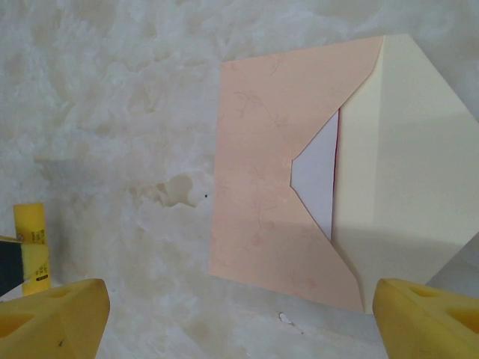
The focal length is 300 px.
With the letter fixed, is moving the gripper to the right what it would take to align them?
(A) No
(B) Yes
B
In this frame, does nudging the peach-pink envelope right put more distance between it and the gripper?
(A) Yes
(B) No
A
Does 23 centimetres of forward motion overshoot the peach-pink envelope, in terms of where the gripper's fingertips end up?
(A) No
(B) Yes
B
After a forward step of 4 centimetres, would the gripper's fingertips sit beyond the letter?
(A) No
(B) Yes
A
